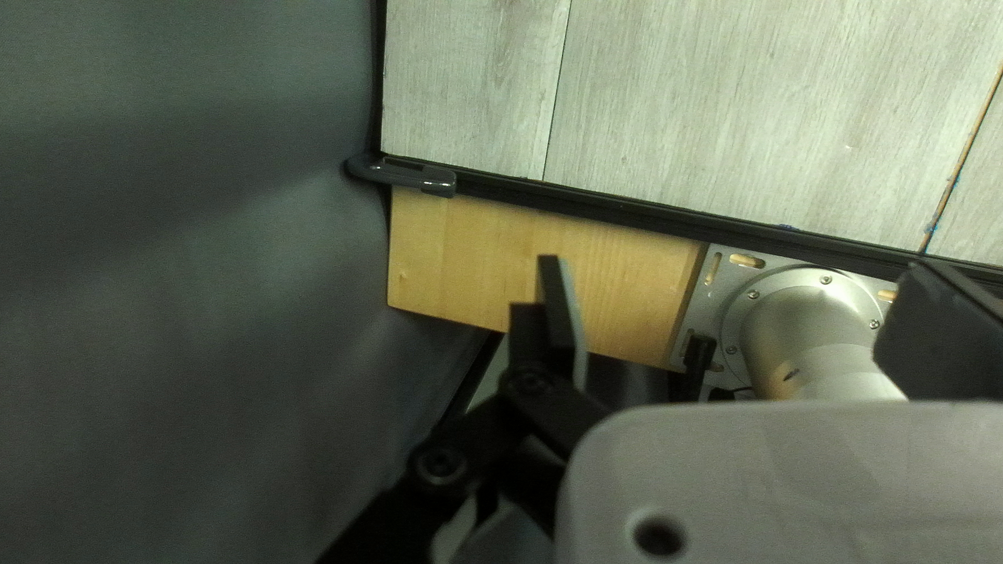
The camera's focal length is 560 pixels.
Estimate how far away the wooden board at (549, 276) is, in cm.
53.9
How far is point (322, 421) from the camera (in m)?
0.52
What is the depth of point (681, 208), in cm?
48.3
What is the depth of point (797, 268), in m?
0.46
